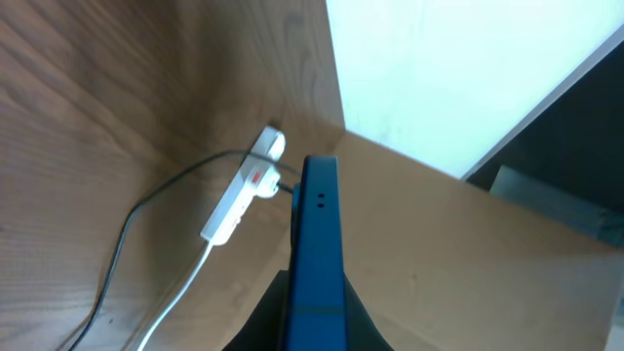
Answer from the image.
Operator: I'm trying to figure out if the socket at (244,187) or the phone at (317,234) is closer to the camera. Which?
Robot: The phone.
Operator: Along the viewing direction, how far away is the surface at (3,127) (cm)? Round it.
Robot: About 21 cm.
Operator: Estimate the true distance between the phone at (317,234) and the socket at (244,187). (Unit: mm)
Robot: About 442 mm.
